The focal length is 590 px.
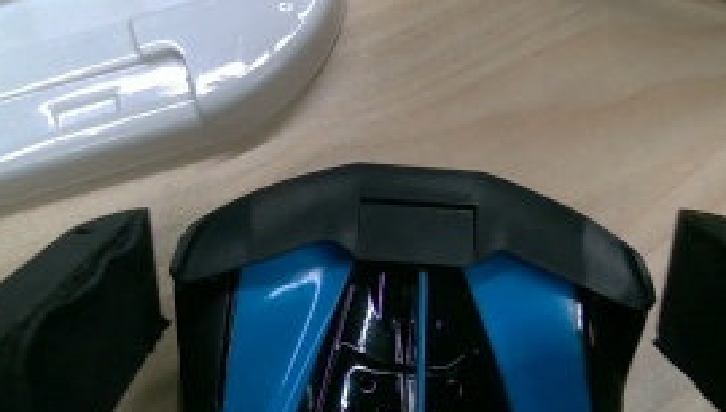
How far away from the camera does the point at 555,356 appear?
7.2 cm

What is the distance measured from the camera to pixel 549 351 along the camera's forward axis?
2.83 inches

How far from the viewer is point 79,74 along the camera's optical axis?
4.34 inches

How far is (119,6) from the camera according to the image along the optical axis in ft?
0.386

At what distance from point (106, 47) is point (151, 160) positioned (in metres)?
0.023

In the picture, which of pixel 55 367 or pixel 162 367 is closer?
pixel 55 367

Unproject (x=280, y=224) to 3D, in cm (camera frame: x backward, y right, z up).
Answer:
(-7.4, -1.0, -0.2)

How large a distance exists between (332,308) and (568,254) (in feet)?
0.099

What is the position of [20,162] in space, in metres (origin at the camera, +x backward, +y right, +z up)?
(-0.106, -0.063, 0.008)

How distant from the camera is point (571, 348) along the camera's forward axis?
7.2cm

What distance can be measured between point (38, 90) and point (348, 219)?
73 millimetres

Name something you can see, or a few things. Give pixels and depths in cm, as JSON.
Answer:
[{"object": "white lid", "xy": [44, 57], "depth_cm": 11.1}, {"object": "blue-and-black toy car", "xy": [410, 381], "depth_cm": 7.1}]

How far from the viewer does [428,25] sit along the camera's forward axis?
12.6 cm

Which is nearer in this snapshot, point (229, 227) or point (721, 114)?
point (229, 227)

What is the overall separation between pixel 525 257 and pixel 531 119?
0.059 meters

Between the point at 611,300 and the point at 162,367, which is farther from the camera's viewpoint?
the point at 162,367

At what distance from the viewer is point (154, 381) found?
0.103 meters

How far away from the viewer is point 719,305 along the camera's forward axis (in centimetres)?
7.8
